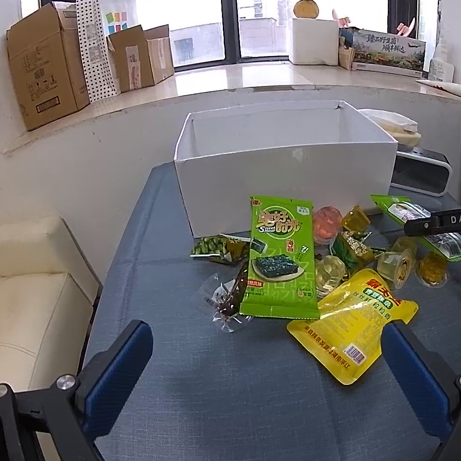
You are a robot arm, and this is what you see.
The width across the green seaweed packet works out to 69 mm.
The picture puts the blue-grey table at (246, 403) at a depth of 214 mm.
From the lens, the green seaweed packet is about 289 mm away.
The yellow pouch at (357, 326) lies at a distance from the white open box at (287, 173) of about 194 mm.
